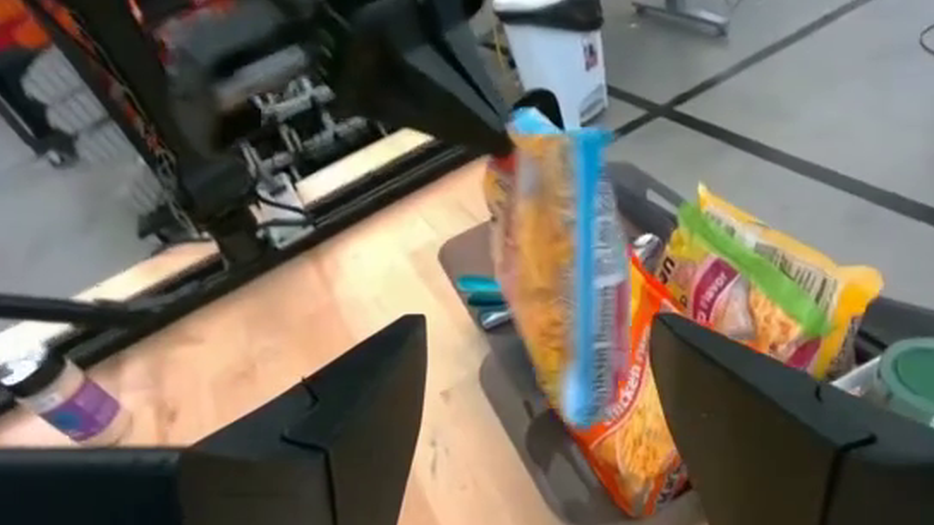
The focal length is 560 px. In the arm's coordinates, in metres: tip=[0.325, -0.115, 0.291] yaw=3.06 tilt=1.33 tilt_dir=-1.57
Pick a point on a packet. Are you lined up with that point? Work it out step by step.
Packet: at (557, 271)
Going straight down, the gripper lands: below the image
Offset right in the image ≈ 0.001 m
Offset up in the image ≈ 0.091 m
Image right, in the arm's axes = (cos(yaw), sin(yaw)) = (cos(3.06), sin(3.06)) = (-0.997, 0.082)
Image up, in the arm's axes = (-sin(yaw), cos(yaw)) = (-0.082, -0.997)
Move = offset right × image right + offset up × image up = 0.001 × (-0.997, 0.082) + 0.091 × (-0.082, -0.997) = (-0.008, -0.091) m
New position = tip + move = (0.325, -0.115) + (-0.008, -0.091) = (0.317, -0.206) m
Length of the move = √((-0.008)² + (-0.091)²) = 0.091 m
Lined up (within 0.02 m)? 0.091 ≥ 0.02, so no
